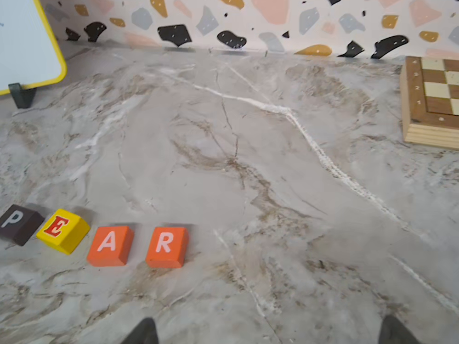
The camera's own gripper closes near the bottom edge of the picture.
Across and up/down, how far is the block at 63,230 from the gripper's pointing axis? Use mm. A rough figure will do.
To line the gripper up with the block at 63,230 in its own frame, it should move 189 millimeters to the left and 93 millimeters down.
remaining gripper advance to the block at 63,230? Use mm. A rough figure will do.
158 millimeters more.
